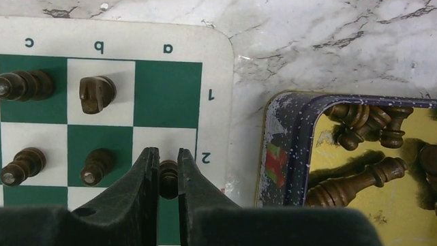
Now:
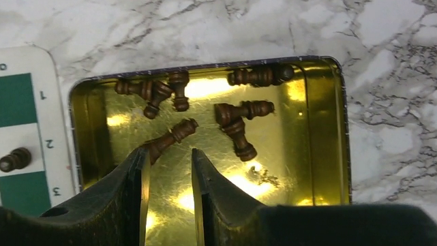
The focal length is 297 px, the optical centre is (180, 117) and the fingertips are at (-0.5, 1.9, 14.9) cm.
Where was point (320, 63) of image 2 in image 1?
out of view
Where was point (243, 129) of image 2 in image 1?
out of view
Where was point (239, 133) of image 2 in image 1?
out of view
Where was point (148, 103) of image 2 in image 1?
[352, 130]
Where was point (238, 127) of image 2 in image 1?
out of view
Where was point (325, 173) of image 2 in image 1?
out of view
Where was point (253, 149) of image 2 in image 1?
out of view
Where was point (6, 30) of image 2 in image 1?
out of view
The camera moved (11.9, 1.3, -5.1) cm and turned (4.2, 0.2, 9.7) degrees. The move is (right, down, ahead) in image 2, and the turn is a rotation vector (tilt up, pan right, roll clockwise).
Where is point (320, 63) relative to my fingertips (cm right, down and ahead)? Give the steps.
Same point in image 1: out of view, so can't triangulate
Estimated depth ≈ 19.2 cm
Right of the camera = (x - centre x) · depth / focal length = (320 - 180) · 19.2 / 297 = 9.1 cm
Down from the camera = (y - centre y) · depth / focal length = (63 - 117) · 19.2 / 297 = -3.5 cm
From the fingertips = (right, down, depth) - fingertips = (9.1, -3.5, 19.2) - (-0.5, 1.9, 14.9) = (9.6, -5.4, 4.3) cm
Would closing now pinch that exact spot? no
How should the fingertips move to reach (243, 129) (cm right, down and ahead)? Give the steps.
Same point in image 1: out of view, so can't triangulate
Estimated depth ≈ 21.8 cm
Right of the camera = (x - centre x) · depth / focal length = (243 - 180) · 21.8 / 297 = 4.6 cm
Down from the camera = (y - centre y) · depth / focal length = (129 - 117) · 21.8 / 297 = 0.9 cm
From the fingertips = (right, down, depth) - fingertips = (4.6, 0.9, 21.8) - (-0.5, 1.9, 14.9) = (5.1, -1.0, 6.9) cm
Would closing now pinch that exact spot? no
